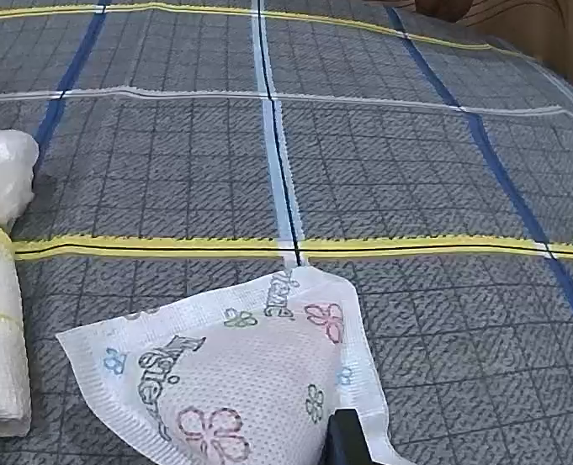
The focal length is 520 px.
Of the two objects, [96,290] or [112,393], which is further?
[96,290]

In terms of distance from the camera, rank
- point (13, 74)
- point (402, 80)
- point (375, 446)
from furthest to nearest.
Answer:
1. point (402, 80)
2. point (13, 74)
3. point (375, 446)

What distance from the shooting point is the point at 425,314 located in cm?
16.1

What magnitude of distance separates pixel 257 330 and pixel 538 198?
163 millimetres

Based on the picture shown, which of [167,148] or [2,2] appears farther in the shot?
[2,2]

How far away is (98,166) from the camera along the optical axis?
0.198 metres

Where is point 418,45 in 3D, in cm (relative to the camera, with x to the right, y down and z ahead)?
(9.1, -13.2, 33.8)

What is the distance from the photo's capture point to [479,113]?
0.879 ft

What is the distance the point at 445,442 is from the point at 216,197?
0.118 meters

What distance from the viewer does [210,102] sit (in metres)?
0.243

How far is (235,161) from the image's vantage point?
21.0 cm

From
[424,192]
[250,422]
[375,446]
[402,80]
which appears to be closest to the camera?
[250,422]

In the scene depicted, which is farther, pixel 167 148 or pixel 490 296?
pixel 167 148

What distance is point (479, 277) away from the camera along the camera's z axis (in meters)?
0.175

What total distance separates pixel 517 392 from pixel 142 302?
4.63 inches

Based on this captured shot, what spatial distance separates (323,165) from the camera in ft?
0.704

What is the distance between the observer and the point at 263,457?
9.3 cm

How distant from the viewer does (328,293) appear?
13.1cm

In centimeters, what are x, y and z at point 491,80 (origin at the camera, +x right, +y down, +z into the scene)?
(13.2, -10.2, 30.9)

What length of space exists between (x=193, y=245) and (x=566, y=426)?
0.439 ft

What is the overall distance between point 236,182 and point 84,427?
0.362 ft

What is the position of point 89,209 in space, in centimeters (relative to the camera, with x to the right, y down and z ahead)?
(-7.1, -0.9, 17.9)

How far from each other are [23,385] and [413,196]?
0.518ft
